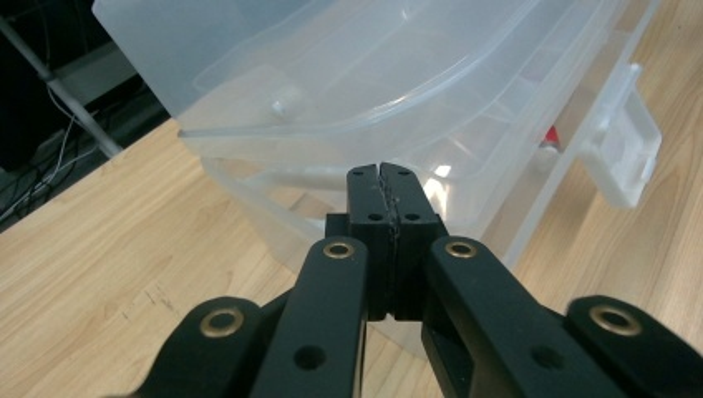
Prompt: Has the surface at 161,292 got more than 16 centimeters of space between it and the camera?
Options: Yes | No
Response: Yes

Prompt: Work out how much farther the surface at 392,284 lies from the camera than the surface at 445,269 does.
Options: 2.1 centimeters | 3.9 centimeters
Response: 2.1 centimeters

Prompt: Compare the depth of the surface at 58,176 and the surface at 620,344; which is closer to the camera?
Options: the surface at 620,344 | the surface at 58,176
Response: the surface at 620,344

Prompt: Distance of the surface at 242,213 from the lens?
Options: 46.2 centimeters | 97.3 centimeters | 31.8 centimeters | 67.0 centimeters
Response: 31.8 centimeters

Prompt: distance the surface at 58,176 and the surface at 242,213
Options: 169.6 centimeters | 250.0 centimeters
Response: 169.6 centimeters

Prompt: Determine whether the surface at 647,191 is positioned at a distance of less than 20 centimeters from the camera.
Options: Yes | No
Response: No

